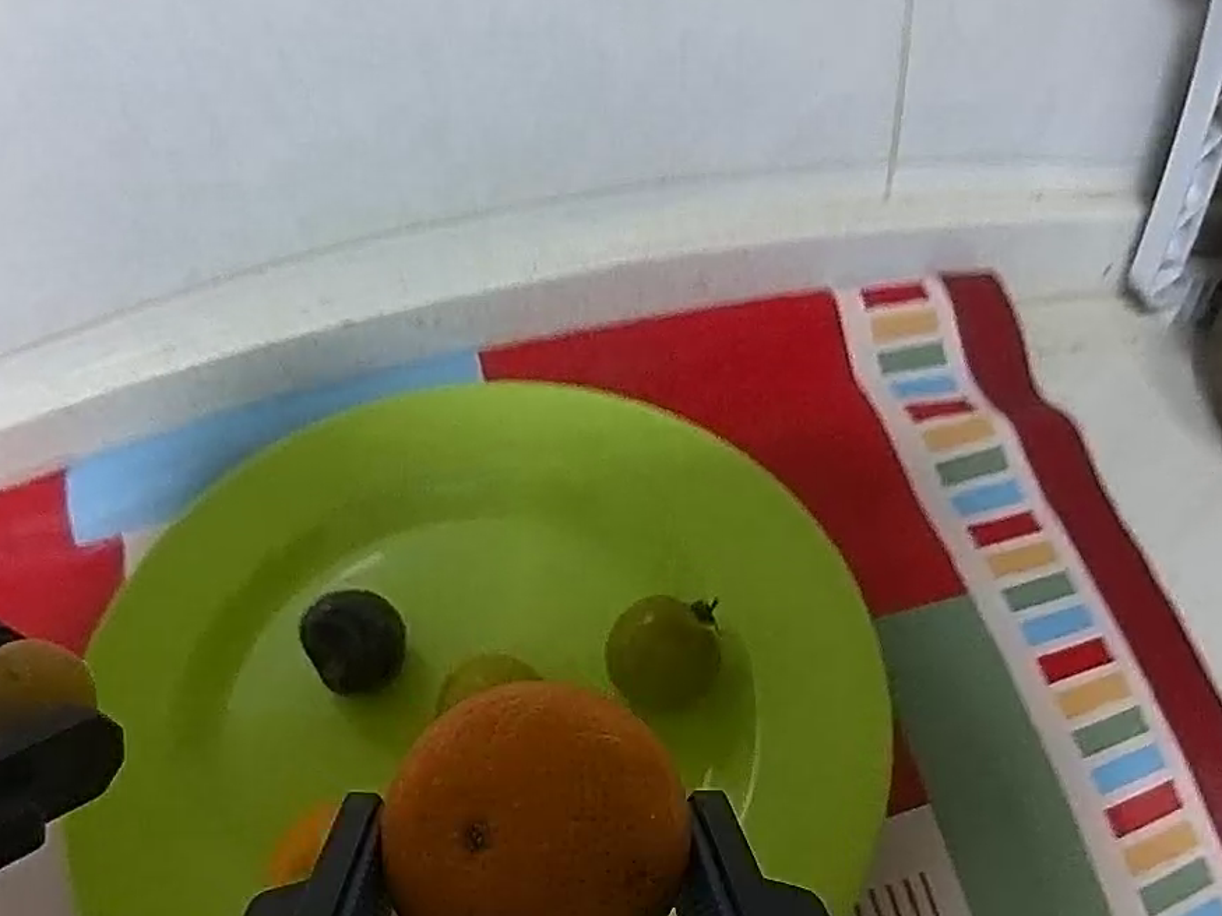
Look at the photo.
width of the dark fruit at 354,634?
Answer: ~2.6 cm
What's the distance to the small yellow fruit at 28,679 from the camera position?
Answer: ~14.0 cm
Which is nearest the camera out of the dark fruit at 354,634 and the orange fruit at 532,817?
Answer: the orange fruit
